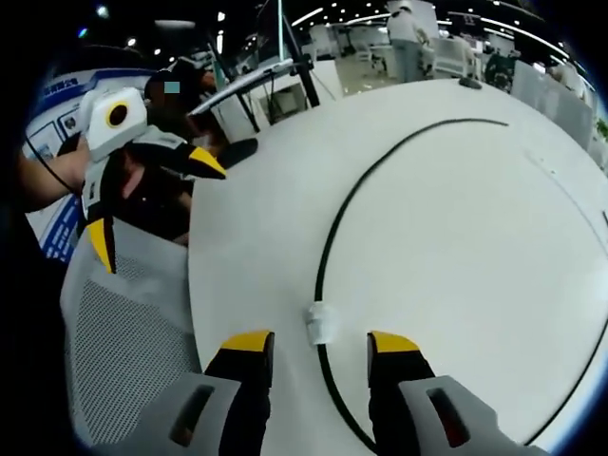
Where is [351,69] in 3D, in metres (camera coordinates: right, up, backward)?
(0.871, 3.845, -3.396)

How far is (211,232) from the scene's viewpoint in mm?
263

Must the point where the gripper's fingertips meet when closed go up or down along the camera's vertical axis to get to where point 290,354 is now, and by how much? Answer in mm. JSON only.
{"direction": "down", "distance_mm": 35}

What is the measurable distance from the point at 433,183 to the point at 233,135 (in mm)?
1666

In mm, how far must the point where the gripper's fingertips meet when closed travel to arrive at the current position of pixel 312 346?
32

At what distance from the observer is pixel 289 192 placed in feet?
0.860

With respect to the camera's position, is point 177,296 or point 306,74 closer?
point 177,296

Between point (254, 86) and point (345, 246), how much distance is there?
47.6 cm

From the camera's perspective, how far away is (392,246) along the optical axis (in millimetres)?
176

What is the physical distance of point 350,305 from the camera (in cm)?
15.6

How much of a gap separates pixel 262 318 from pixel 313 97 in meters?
0.643

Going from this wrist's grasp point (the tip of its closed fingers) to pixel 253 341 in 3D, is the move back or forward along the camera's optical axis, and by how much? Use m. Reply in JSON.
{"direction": "back", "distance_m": 0.037}

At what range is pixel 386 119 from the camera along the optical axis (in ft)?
1.069

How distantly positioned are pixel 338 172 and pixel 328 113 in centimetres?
24.6

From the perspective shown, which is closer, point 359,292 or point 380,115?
point 359,292

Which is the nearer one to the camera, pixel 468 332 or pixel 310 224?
pixel 468 332

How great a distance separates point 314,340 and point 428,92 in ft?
2.129

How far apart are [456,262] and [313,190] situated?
0.185 m

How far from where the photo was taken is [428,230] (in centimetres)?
17.3

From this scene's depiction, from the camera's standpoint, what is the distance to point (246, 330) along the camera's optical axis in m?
0.165

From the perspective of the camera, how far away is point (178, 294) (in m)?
0.215

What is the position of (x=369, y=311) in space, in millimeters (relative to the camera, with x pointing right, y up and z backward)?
(45, -60, -149)

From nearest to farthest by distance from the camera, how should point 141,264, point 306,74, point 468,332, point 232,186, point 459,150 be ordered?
point 468,332
point 141,264
point 459,150
point 232,186
point 306,74

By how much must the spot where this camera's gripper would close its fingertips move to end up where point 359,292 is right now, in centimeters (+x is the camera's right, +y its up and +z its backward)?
(3.5, 1.5, -3.5)

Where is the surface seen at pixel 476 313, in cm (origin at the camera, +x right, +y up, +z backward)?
(13.4, -6.3, -11.5)

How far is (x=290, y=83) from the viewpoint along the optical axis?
131.5 cm

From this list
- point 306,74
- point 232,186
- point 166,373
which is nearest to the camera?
point 166,373
